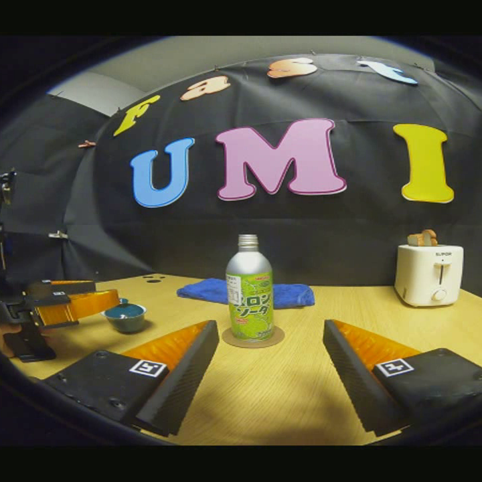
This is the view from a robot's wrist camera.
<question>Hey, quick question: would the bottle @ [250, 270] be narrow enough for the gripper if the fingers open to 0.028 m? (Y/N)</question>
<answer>N</answer>
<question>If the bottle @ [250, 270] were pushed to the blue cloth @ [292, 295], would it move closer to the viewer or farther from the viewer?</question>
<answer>Farther</answer>
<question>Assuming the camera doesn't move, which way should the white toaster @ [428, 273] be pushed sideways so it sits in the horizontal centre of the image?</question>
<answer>Left</answer>
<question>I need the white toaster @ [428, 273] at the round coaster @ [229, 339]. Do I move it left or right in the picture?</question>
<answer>Left</answer>
